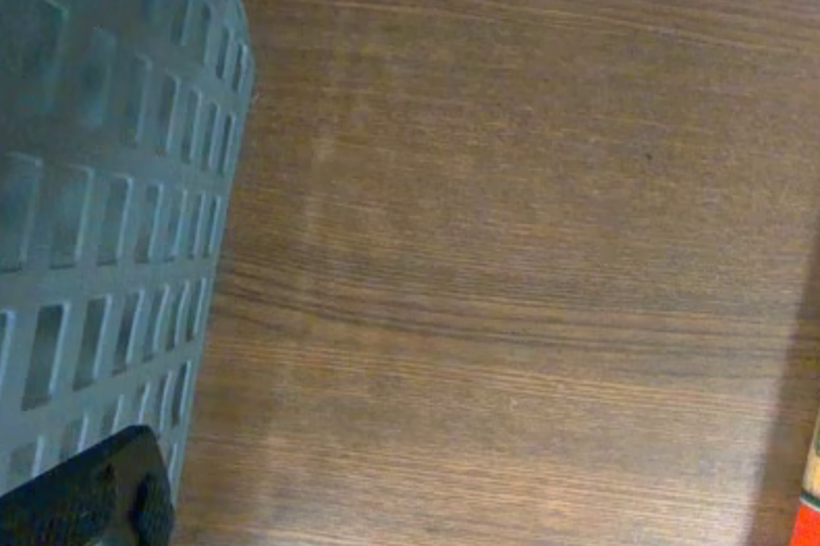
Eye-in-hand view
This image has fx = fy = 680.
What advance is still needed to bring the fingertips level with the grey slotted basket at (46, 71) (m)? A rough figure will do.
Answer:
Estimated 0.11 m.
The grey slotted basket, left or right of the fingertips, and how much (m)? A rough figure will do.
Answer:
It's 0.12 m left.
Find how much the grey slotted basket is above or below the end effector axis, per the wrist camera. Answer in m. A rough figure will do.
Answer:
Estimate: 0.03 m up.
